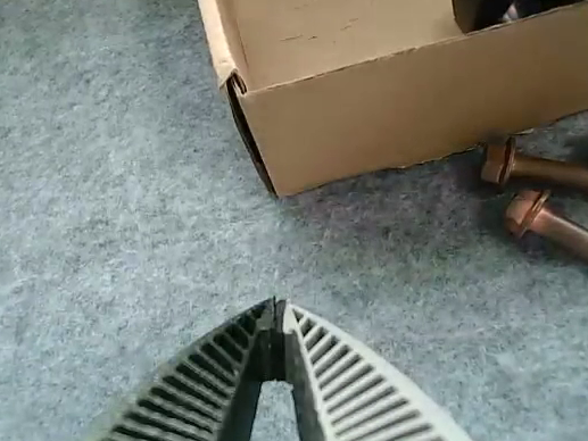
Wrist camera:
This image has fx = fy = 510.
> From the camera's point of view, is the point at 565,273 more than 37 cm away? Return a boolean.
False
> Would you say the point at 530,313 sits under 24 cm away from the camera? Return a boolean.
True
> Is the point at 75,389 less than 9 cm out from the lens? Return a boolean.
False
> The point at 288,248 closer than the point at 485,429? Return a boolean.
False
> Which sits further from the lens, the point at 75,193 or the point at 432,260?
Looking at the point at 432,260 and the point at 75,193, the one further back is the point at 75,193.
